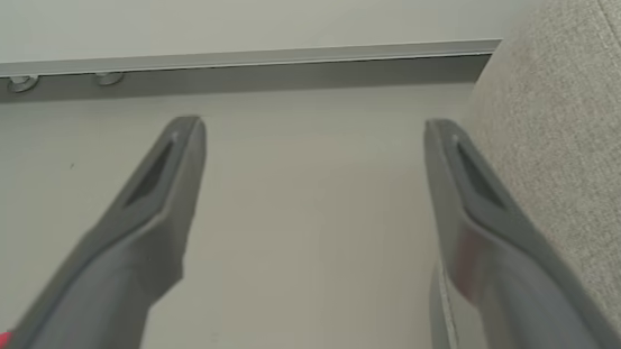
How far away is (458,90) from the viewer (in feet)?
2.14

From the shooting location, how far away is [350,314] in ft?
1.61

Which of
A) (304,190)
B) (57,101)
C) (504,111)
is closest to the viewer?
(504,111)

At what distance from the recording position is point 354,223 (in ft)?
1.79

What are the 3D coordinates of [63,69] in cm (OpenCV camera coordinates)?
(-28.3, -11.9, 61.3)

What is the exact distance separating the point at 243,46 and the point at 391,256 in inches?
10.57

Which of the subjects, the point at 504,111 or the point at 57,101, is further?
the point at 57,101

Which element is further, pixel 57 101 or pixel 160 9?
pixel 57 101

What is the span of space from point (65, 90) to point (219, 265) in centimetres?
34.1

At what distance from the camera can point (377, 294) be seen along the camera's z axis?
0.50 metres

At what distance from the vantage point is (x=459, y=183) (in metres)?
0.09

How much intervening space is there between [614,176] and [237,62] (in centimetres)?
47.1

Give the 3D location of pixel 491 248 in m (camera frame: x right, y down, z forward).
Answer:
(0.026, 0.010, 0.082)

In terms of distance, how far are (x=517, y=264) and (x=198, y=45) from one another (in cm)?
55.4

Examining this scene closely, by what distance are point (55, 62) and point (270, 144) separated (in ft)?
0.86

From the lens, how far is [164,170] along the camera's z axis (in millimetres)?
94

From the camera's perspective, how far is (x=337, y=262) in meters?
0.52

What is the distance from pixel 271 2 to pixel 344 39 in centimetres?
9.2

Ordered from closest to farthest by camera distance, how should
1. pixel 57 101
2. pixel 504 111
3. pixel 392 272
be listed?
pixel 504 111 → pixel 392 272 → pixel 57 101

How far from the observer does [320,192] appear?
0.57 m

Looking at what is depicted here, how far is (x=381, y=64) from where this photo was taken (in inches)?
27.15

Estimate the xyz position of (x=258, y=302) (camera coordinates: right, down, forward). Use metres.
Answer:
(-0.045, 0.111, 0.502)

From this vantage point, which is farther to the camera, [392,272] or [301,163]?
[301,163]
